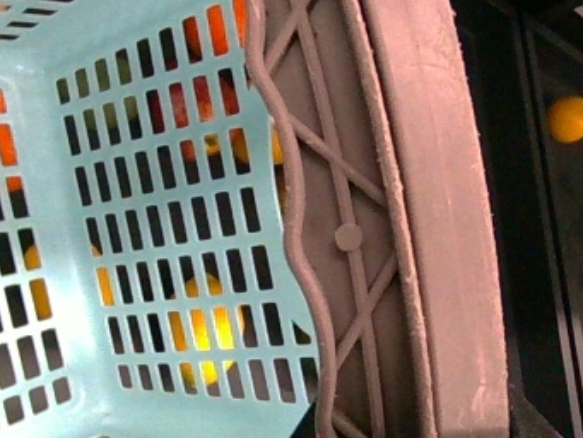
I'd like the distance from the camera to point 351,0.
Options: 34.4 centimeters | 7.9 centimeters | 16.5 centimeters
7.9 centimeters
I'd like the distance from the camera to point 482,279.
Options: 17.2 centimeters | 8.0 centimeters
8.0 centimeters
I'd like the distance from the camera to point 385,382.
Options: 7.8 centimeters | 14.1 centimeters
7.8 centimeters
I'd like the distance from the camera to the handle at 390,271.
Options: 4.5 centimeters | 2.6 centimeters | 13.4 centimeters | 7.8 centimeters
7.8 centimeters
I'd like the distance from the camera to point 424,41.
Options: 8.1 centimeters | 2.1 centimeters | 4.1 centimeters
8.1 centimeters
I'd like the distance from the camera to point 164,355.
Options: 136.9 centimeters | 68.8 centimeters | 34.6 centimeters
34.6 centimeters
